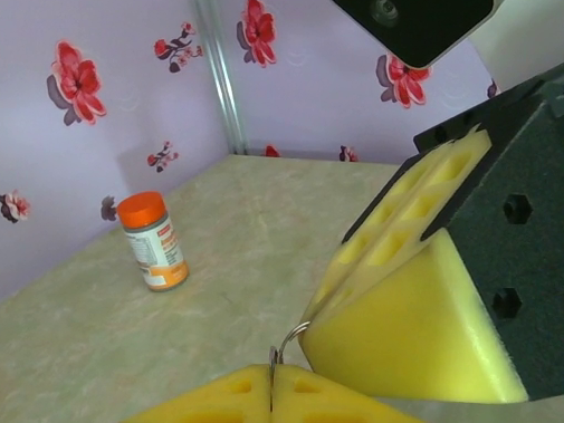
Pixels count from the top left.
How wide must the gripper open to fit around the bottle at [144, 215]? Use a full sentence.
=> The breadth of the bottle at [144, 215] is about 4.8 centimetres.
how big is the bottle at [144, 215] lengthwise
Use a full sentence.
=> The longest visible dimension of the bottle at [144, 215] is 11.6 centimetres.
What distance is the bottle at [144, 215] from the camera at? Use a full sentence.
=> Along the camera's viewing axis, the bottle at [144, 215] is 47.2 centimetres out.
